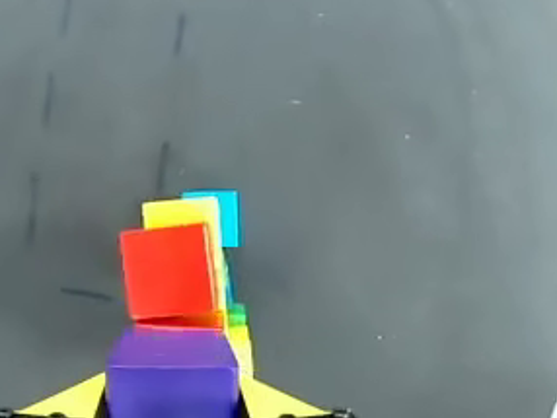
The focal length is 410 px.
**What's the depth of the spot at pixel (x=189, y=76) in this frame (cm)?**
Roughly 24.9 centimetres from the viewpoint.

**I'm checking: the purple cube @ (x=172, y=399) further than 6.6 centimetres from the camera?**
yes

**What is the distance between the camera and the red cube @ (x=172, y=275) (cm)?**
Depth: 13.1 centimetres.

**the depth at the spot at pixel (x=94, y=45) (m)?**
Approximately 0.240 metres.

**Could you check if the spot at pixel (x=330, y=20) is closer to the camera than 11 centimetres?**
no

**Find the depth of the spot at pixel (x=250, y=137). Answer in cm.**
25.3 centimetres from the camera.

